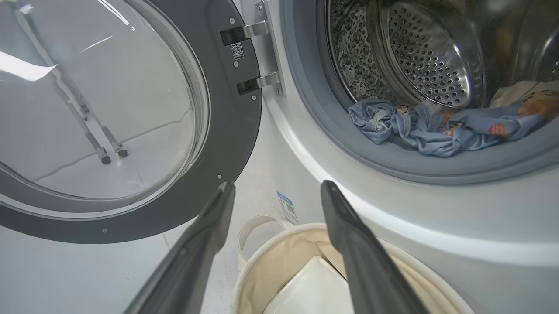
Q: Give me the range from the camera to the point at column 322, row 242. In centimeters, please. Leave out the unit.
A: 36.3
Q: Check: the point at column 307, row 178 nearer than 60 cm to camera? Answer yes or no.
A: yes
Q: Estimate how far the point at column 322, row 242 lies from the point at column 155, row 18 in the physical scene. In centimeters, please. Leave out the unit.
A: 40.2
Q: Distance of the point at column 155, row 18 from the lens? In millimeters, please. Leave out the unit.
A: 257
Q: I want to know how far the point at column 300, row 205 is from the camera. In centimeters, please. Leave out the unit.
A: 48.8
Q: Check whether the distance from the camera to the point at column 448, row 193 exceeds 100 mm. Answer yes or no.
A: yes
